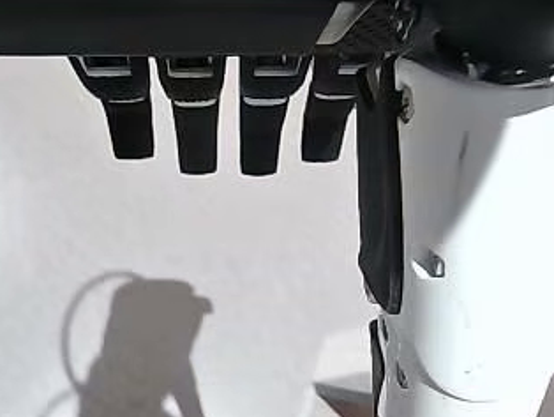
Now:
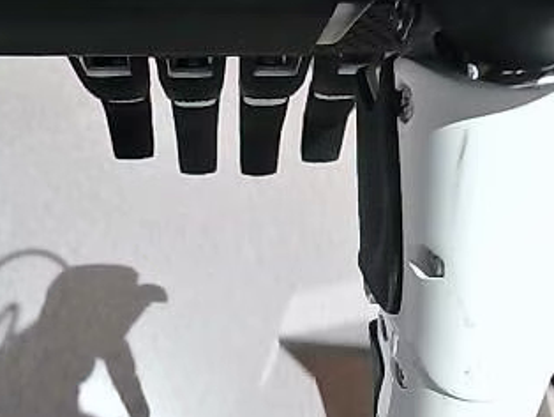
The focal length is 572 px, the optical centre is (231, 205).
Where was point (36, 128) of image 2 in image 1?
[61, 165]
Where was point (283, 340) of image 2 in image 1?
[318, 387]
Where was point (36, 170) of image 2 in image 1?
[60, 208]
